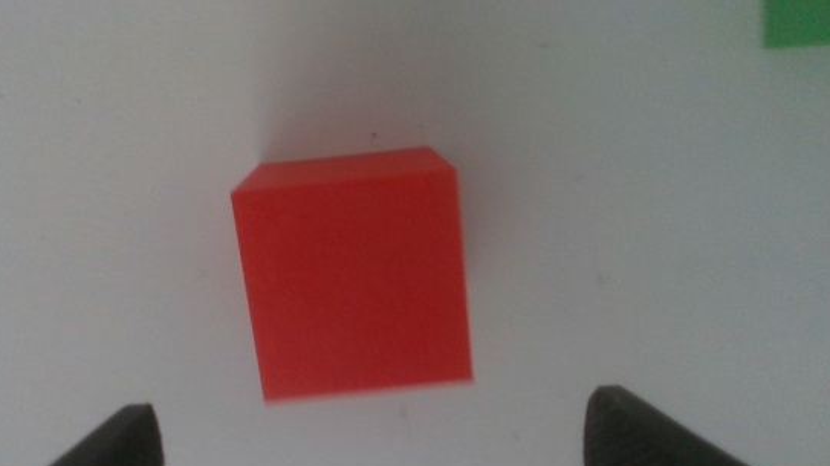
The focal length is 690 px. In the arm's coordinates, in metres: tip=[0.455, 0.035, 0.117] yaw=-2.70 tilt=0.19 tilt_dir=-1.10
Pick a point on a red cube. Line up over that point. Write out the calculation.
Red cube: pixel (355, 274)
Spot straight below the gripper: (381, 381)
Error right in the image ≈ -0.004 m
Error up in the image ≈ 0.024 m
Image right, in the arm's axes = (cos(yaw), sin(yaw)) = (cos(-2.70), sin(-2.70)) = (-0.904, -0.427)
Image up, in the arm's axes = (-sin(yaw), cos(yaw)) = (0.427, -0.904)
Move = error right × image right + error up × image up = -0.004 × (-0.904, -0.427) + 0.024 × (0.427, -0.904) = (0.014, -0.020) m
New position = tip + move = (0.455, 0.035) + (0.014, -0.020) = (0.469, 0.015) m
Length of the move = √(0.014² + (-0.020)²) = 0.024 m
Lined up before the move (within 0.02 m)? 0.024 ≥ 0.02, so no
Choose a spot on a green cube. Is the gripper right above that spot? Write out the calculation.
Green cube: pixel (801, 22)
Spot straight below the gripper: (381, 381)
Error right in the image ≈ 0.114 m
Error up in the image ≈ 0.075 m
Image right, in the arm's axes = (cos(yaw), sin(yaw)) = (cos(-2.70), sin(-2.70)) = (-0.904, -0.427)
Image up, in the arm's axes = (-sin(yaw), cos(yaw)) = (0.427, -0.904)
Move = error right × image right + error up × image up = 0.114 × (-0.904, -0.427) + 0.075 × (0.427, -0.904) = (-0.071, -0.116) m
New position = tip + move = (0.455, 0.035) + (-0.071, -0.116) = (0.384, -0.081) m
Length of the move = √((-0.071)² + (-0.116)²) = 0.136 m
Lined up (within 0.02 m)? 0.136 ≥ 0.02, so no
